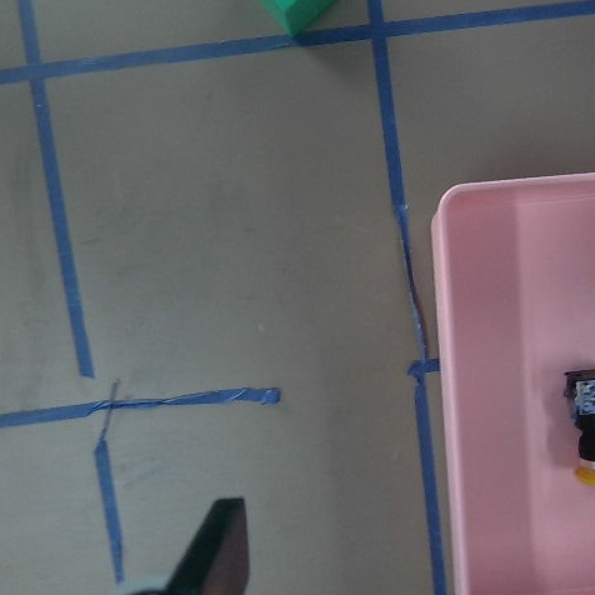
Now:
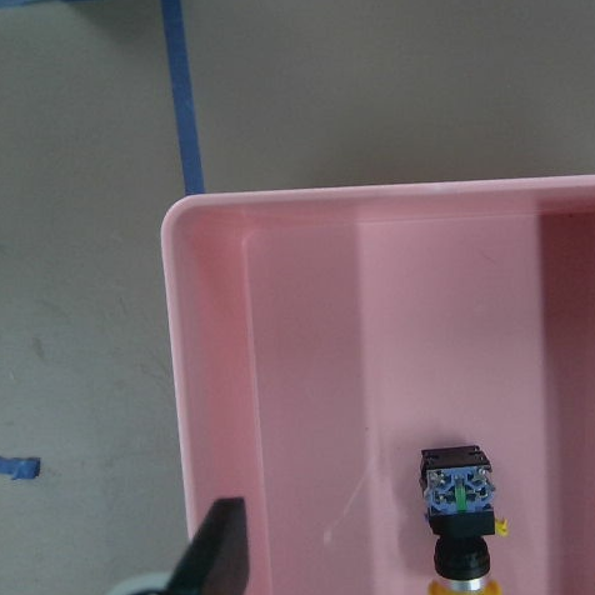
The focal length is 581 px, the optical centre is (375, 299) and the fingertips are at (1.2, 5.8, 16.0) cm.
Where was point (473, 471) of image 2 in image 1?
out of view
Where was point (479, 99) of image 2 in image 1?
out of view
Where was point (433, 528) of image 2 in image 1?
[579, 426]
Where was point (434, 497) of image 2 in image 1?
[583, 402]
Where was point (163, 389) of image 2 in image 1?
[374, 333]
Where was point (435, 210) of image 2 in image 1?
[573, 193]
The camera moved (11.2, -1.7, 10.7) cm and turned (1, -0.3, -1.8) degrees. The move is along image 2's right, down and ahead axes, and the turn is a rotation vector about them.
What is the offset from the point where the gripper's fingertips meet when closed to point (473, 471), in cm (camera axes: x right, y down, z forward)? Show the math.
In image 1: out of view, so can't triangulate
Depth ≈ 28.9 cm
Right of the camera = (x - centre x) · depth / focal length = (473 - 375) · 28.9 / 581 = 4.9 cm
Down from the camera = (y - centre y) · depth / focal length = (471 - 299) · 28.9 / 581 = 8.6 cm
From the fingertips = (right, down, depth) - fingertips = (4.9, 8.6, 28.9) - (1.2, 5.8, 16.0) = (3.7, 2.8, 12.9) cm
Between the fingers? no
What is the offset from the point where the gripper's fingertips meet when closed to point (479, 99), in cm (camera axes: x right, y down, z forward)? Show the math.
In image 1: out of view, so can't triangulate
Depth ≈ 30.0 cm
Right of the camera = (x - centre x) · depth / focal length = (479 - 375) · 30.0 / 581 = 5.4 cm
Down from the camera = (y - centre y) · depth / focal length = (99 - 299) · 30.0 / 581 = -10.3 cm
From the fingertips = (right, down, depth) - fingertips = (5.4, -10.3, 30.0) - (1.2, 5.8, 16.0) = (4.2, -16.1, 14.0) cm
Between the fingers? no
